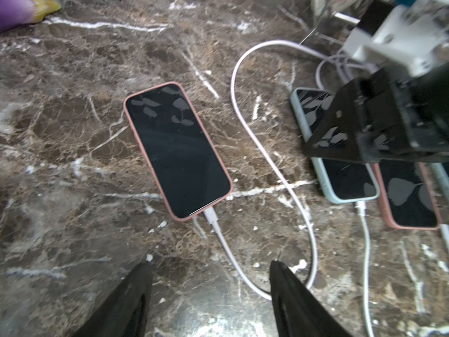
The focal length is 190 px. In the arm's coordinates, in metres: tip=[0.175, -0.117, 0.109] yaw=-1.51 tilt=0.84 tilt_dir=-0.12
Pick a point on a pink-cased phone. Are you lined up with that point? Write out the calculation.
Pink-cased phone: pixel (178, 152)
Spot straight below the gripper: (190, 254)
Offset right in the picture: about -0.017 m
Offset up in the picture: about 0.098 m
Picture right, in the arm's axes = (cos(yaw), sin(yaw)) = (cos(-1.51), sin(-1.51)) = (0.061, -0.998)
Picture up, in the arm's axes = (-sin(yaw), cos(yaw)) = (0.998, 0.061)
Move = offset right * picture right + offset up * picture up = -0.017 * (0.061, -0.998) + 0.098 * (0.998, 0.061) = (0.097, 0.023) m
Target = tip + move = (0.175, -0.117) + (0.097, 0.023) = (0.272, -0.094) m
Length of the move = sqrt(0.097^2 + 0.023^2) = 0.100 m
Lined up (within 0.02 m)? 0.100 >= 0.02, so no
